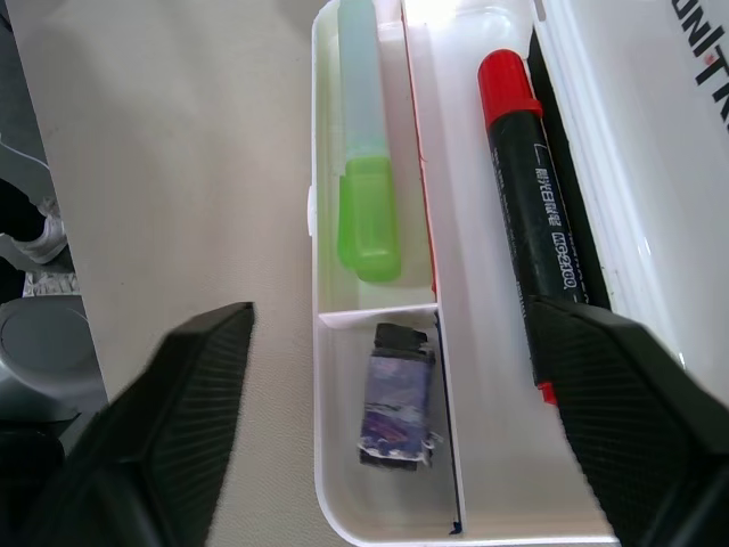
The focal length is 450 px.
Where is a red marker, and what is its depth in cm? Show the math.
Location: (526, 206)
Endpoints: (507, 230), (567, 218)
Span in pixels = sqrt((567 - 507)^2 + (230 - 218)^2) = 61 px
True span: about 1.9 cm
Depth = focal length * true span / span in pixels = 450 * 1.9 / 61 = 14.0 cm
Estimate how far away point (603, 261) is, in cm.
13.7
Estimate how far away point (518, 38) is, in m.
0.186
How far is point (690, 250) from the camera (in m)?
0.116
